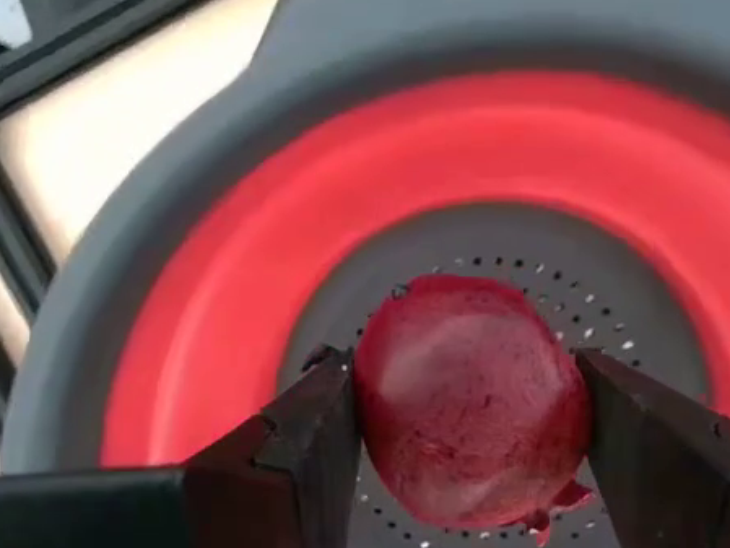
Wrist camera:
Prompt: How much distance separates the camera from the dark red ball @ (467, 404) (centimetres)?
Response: 8.1 cm

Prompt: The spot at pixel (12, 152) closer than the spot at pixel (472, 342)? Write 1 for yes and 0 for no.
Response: 0

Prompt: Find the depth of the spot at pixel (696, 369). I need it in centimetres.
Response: 14.7 cm

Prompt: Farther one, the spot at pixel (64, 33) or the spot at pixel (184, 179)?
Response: the spot at pixel (64, 33)

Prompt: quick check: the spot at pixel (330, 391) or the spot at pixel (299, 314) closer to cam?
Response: the spot at pixel (330, 391)

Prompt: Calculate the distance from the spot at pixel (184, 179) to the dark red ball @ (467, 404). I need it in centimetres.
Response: 6.4 cm

